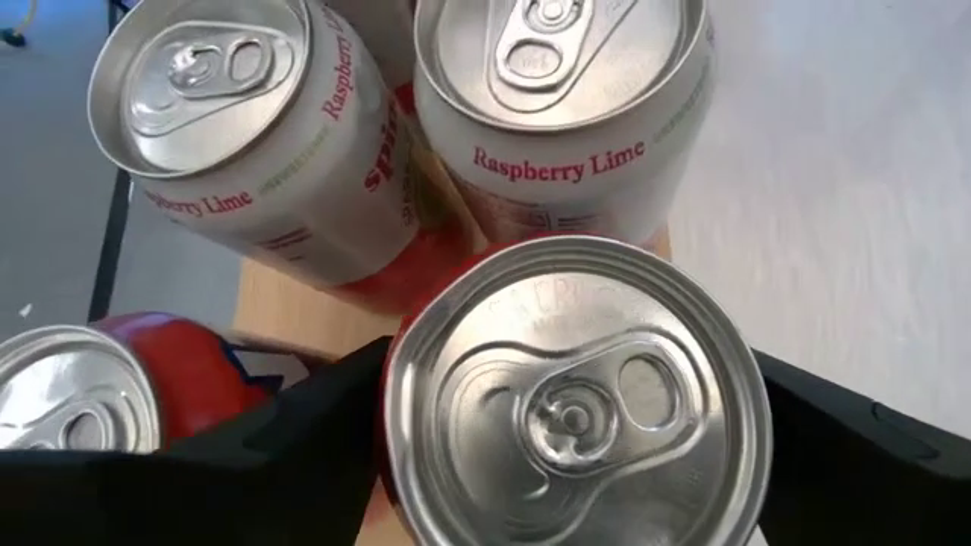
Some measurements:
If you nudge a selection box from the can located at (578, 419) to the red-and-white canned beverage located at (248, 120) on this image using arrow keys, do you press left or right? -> left
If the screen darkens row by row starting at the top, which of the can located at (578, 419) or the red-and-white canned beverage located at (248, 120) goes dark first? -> the red-and-white canned beverage
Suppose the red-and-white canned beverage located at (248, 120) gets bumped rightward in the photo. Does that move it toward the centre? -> yes
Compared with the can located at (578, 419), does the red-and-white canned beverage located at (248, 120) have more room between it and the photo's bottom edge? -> yes
